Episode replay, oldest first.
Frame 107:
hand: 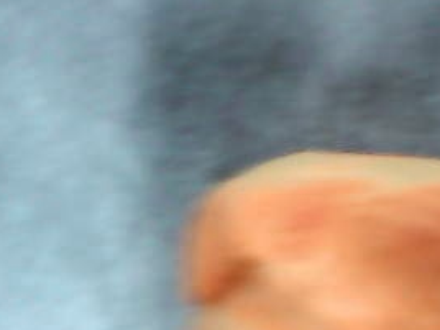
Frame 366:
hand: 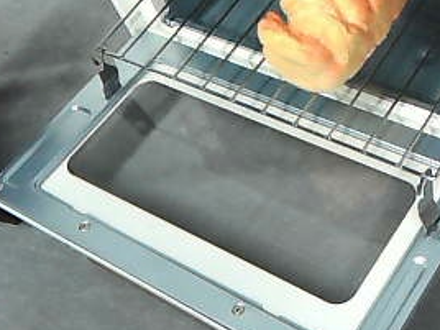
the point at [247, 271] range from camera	16.6 inches
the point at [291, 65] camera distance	16.1 inches
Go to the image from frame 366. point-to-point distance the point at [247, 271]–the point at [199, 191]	4.2 inches
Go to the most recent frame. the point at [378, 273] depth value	15.5 inches
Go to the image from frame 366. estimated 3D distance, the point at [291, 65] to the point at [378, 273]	4.9 inches
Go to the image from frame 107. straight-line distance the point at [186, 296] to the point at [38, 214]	1.2 inches
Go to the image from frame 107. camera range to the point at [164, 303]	5.6 inches
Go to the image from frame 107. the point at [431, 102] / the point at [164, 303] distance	2.5 inches
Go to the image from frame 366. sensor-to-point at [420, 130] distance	16.8 inches
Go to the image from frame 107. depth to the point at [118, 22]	5.2 inches
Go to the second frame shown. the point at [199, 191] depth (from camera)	20.3 inches
